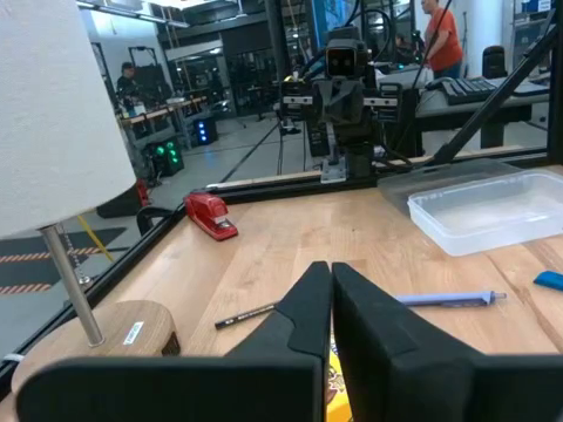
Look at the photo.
<question>closer one? the spot at (458, 101) / the spot at (5, 271)
Options: the spot at (458, 101) | the spot at (5, 271)</question>
<answer>the spot at (458, 101)</answer>
<question>How far from the spot at (187, 100) is the spot at (5, 271)?
Options: 5.42 m | 1.95 m | 3.85 m | 2.74 m</question>
<answer>2.74 m</answer>
<question>Depth reading at the spot at (61, 311)?
Options: 0.16 m | 0.23 m | 0.32 m | 0.46 m</question>
<answer>0.46 m</answer>
<question>How much is the distance from the spot at (162, 393) to the spot at (61, 311)?
Options: 0.50 m | 0.23 m | 0.11 m | 0.05 m</question>
<answer>0.50 m</answer>
<question>How far does the spot at (130, 205) lie from the point of view of this shot?
Options: 1.97 m | 0.52 m | 1.02 m | 3.82 m</question>
<answer>3.82 m</answer>
<question>Determine whether the spot at (162, 393) is positioned farther from the camera than the spot at (187, 100).
Options: No | Yes</question>
<answer>No</answer>
<question>The spot at (164, 147) — depth?
Options: 4.44 m | 9.11 m</question>
<answer>4.44 m</answer>
